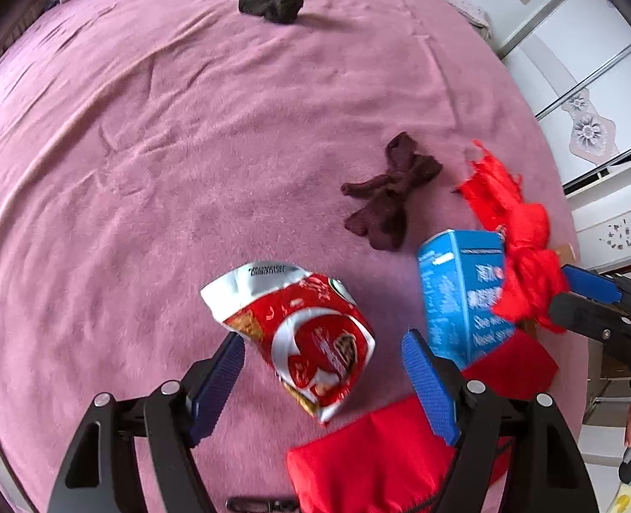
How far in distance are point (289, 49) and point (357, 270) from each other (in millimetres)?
235

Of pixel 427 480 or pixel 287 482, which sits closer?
pixel 427 480

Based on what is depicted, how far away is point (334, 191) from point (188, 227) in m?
0.099

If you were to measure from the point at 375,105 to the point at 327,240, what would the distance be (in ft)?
0.476

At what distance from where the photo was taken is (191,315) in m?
0.134

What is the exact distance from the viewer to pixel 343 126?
193 millimetres

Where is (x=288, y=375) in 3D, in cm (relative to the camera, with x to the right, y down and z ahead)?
(-1.3, 5.8, 11.7)

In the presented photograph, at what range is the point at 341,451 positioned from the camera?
0.110 m

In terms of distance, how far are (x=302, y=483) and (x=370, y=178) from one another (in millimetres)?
203

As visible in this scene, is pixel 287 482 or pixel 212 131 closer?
pixel 287 482

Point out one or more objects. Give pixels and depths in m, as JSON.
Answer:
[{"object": "dark socks", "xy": [386, 205], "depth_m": 0.156}, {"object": "snack bag", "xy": [305, 337], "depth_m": 0.119}, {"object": "blue carton", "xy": [458, 298], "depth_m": 0.134}, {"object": "pink bed", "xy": [194, 154], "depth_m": 0.160}, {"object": "red cloth", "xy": [521, 247], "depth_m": 0.132}]

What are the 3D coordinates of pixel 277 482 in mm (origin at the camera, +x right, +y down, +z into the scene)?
(-25, 138, 115)

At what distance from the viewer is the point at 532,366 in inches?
4.45

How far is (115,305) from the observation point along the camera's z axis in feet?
0.402

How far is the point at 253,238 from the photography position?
154 millimetres

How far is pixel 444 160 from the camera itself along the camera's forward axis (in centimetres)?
21.0

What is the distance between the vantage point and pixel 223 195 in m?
0.157

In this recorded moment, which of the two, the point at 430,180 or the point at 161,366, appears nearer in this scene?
the point at 161,366
